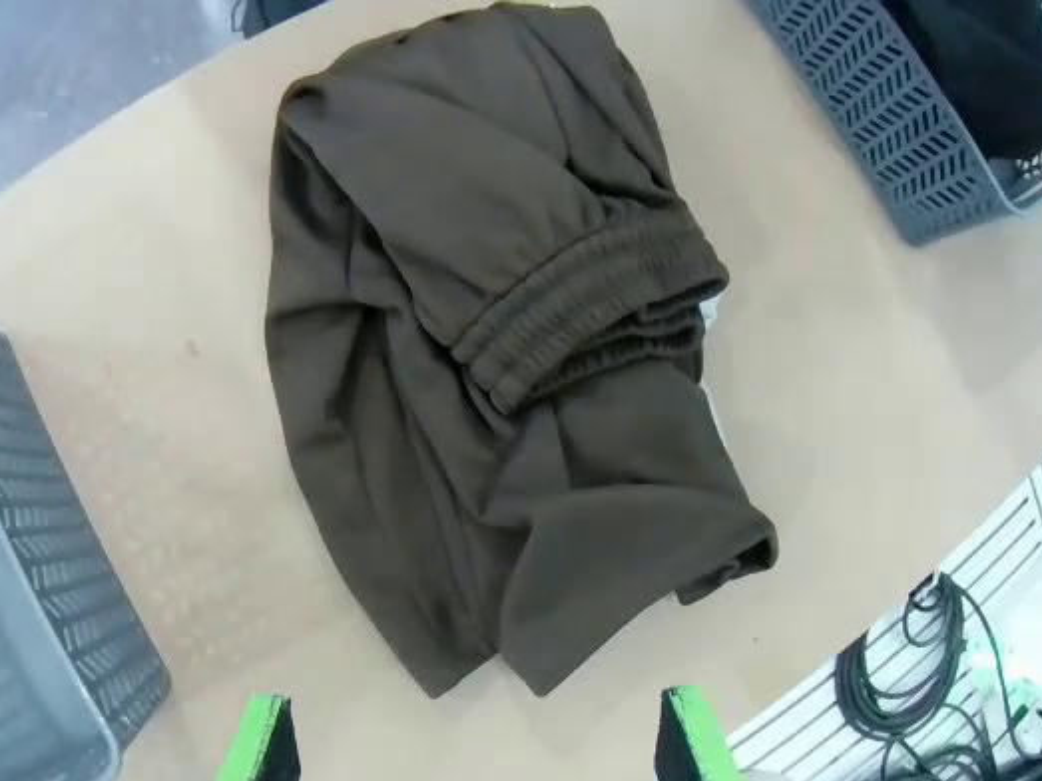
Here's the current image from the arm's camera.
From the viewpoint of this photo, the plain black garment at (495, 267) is thirty-five centimetres away.
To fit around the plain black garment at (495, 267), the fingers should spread twenty-seven centimetres.
